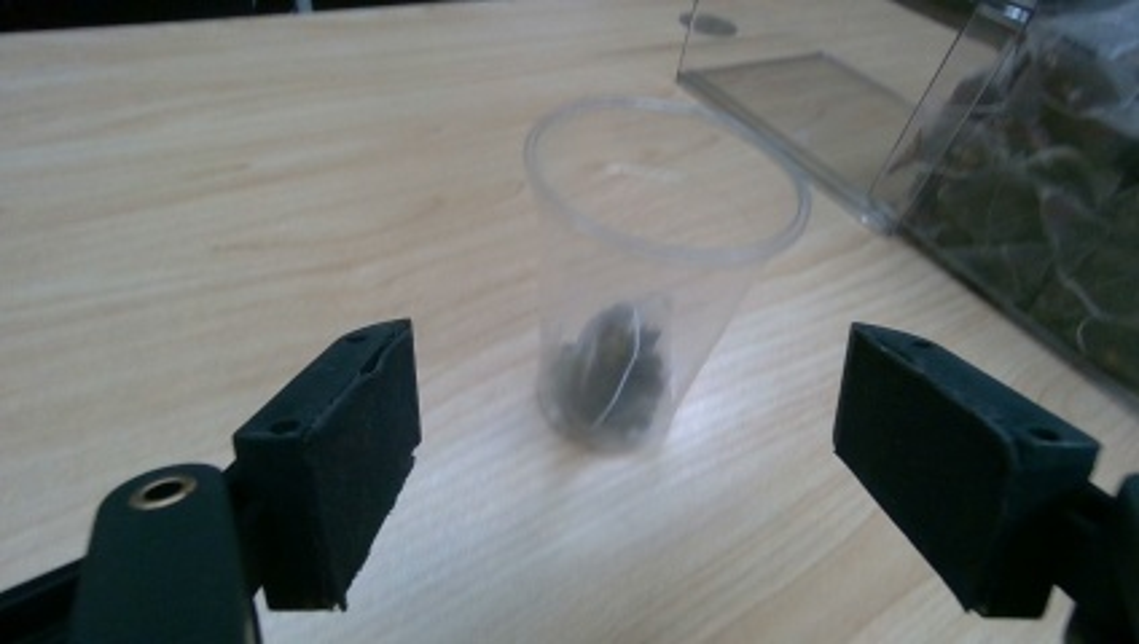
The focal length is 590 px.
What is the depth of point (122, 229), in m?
0.24
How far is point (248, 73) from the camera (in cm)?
33.4
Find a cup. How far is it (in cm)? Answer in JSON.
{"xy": [675, 202], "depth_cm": 17.7}
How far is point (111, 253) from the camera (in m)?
0.23
